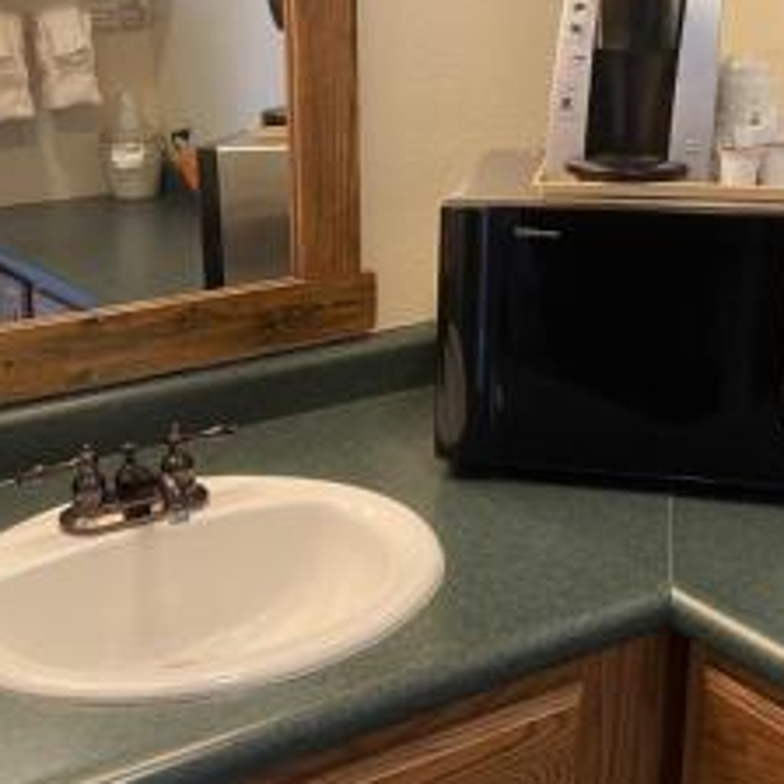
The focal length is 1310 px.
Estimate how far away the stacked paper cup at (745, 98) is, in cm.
137.9
